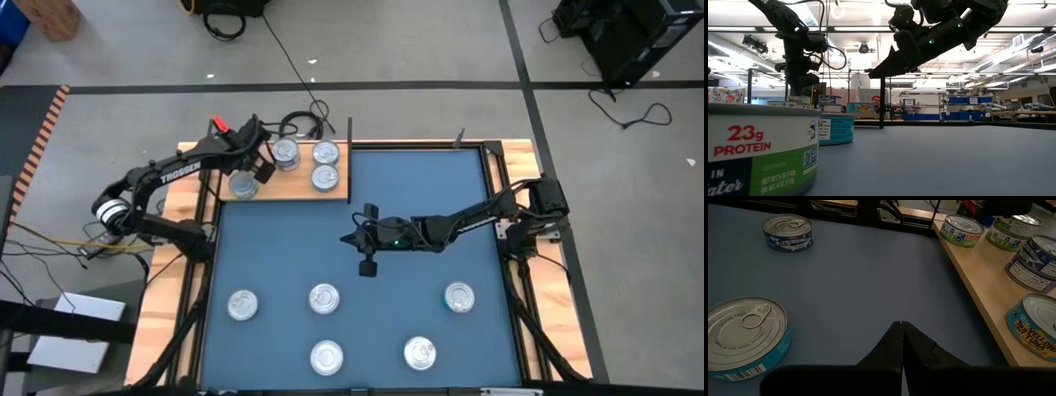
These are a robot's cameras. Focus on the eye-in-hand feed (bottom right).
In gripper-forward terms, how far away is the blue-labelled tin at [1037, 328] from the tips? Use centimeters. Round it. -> 8 cm.
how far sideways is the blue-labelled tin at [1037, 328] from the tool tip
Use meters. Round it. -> 0.16 m right.
